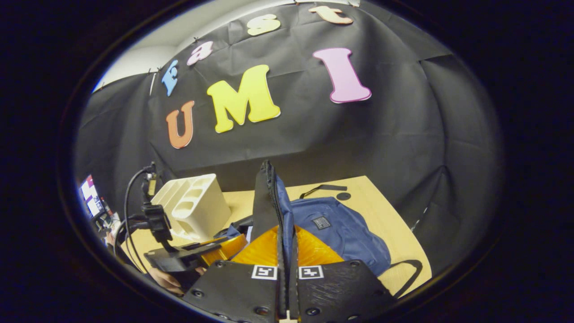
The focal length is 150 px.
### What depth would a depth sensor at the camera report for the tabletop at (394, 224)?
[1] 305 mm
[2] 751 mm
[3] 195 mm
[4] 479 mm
[1]

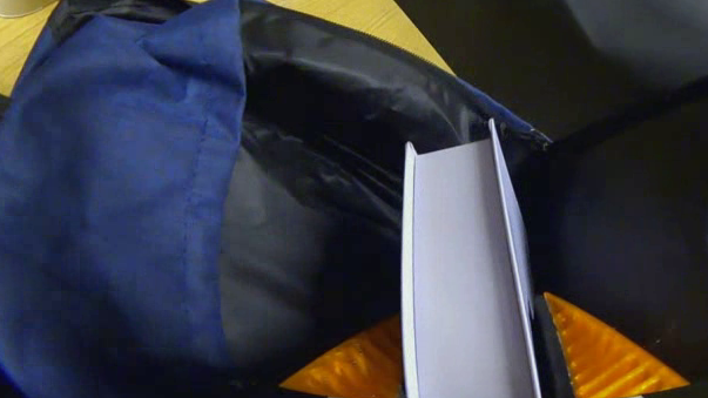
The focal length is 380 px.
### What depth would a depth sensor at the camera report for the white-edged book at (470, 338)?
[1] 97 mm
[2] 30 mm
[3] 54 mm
[1]

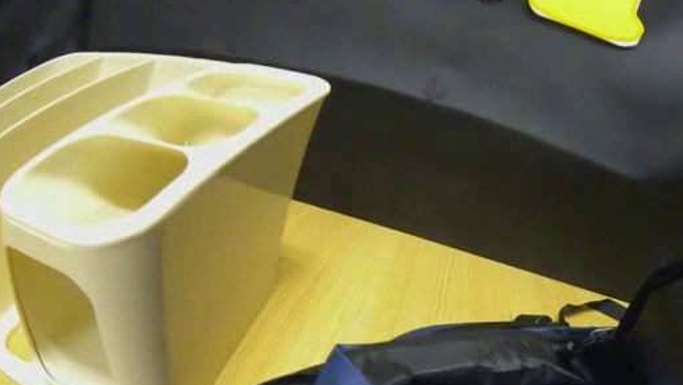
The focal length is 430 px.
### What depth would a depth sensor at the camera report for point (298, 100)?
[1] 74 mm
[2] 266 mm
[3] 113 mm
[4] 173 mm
[2]

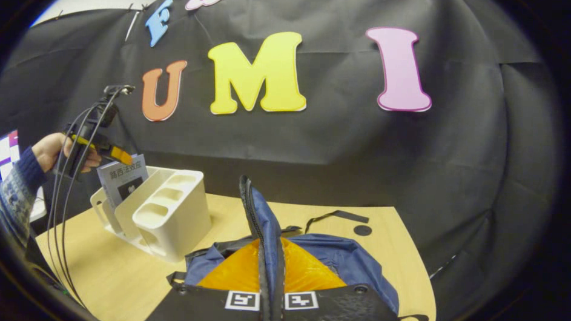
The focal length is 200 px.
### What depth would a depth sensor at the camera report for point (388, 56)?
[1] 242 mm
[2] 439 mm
[2]

